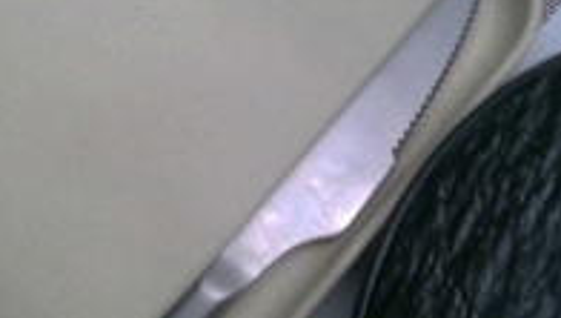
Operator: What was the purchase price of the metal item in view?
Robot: Its purchase price cannot be determined from the photo.
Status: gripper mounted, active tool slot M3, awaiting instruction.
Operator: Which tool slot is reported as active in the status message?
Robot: Tool slot M3.
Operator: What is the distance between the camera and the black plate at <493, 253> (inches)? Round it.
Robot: 6 in.
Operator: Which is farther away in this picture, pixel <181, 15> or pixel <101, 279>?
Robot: Pixel <181, 15>.
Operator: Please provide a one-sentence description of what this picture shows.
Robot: The picture shows a metal knife with a partly serrated edge lying diagonally on a pale beige surface, beside a dark, textured object with a curved rim.
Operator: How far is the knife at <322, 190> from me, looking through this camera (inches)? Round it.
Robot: 7 in.
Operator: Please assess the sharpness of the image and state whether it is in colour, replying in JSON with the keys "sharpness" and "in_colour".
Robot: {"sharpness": "somewhat soft", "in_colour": true}
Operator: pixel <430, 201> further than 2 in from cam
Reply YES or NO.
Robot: YES.
